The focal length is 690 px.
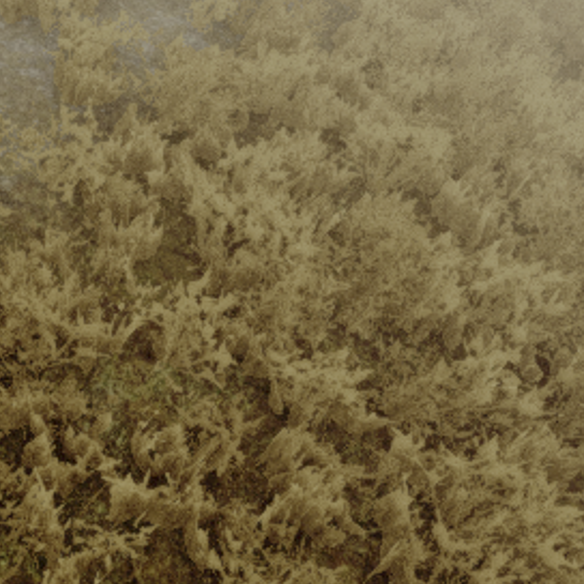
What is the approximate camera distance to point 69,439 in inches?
129

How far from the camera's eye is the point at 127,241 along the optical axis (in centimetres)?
402

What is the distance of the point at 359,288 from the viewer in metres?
4.53

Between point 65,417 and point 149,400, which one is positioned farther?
point 149,400

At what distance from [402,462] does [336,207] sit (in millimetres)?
1881

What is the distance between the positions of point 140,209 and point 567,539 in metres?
2.90

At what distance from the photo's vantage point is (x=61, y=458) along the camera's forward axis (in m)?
3.42

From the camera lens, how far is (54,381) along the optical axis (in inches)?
142

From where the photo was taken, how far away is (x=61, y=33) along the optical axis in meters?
4.75

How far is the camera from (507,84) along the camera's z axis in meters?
6.42

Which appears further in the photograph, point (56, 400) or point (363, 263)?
point (363, 263)

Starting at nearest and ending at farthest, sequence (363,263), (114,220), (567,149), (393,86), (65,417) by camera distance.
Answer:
(65,417) → (114,220) → (363,263) → (393,86) → (567,149)

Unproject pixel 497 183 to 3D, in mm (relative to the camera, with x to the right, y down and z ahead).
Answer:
(1477, -850, 5502)

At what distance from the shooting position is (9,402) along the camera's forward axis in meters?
3.20

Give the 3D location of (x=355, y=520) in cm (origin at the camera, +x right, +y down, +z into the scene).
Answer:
(27, 110, 386)

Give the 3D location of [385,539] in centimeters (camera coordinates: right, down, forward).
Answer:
(40, 117, 382)

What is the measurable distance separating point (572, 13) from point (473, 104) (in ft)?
10.2

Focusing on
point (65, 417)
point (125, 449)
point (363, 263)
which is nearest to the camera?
point (65, 417)

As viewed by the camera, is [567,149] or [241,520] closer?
[241,520]

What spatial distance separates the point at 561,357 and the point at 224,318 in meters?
2.12

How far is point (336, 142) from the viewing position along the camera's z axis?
18.4 ft

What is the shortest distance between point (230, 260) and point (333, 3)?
3.73 metres

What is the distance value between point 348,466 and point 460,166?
3.02 metres
